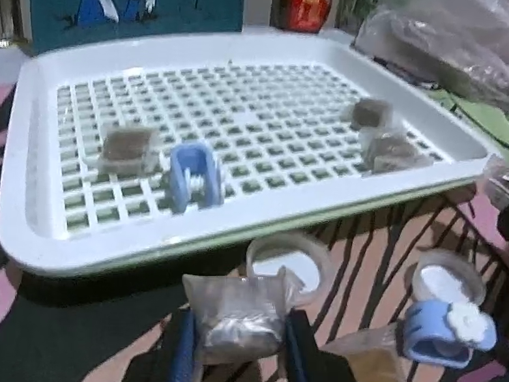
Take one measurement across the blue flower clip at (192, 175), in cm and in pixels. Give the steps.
Actual size ≈ 2.7 cm
Opposite edges: (168, 179), (221, 172)
Size in pixels = sqrt((221 - 168)^2 + (179 - 172)^2) = 53 px
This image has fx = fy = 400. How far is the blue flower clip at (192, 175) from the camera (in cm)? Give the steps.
Depth = focal length * actual size / size in pixels = 400 * 2.7 / 53 = 20.4 cm
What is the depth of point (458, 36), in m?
0.420
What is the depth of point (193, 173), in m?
0.202
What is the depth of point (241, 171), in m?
0.235
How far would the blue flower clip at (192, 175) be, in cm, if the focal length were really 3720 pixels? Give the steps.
Depth = focal length * actual size / size in pixels = 3720 * 2.7 / 53 = 189.5 cm
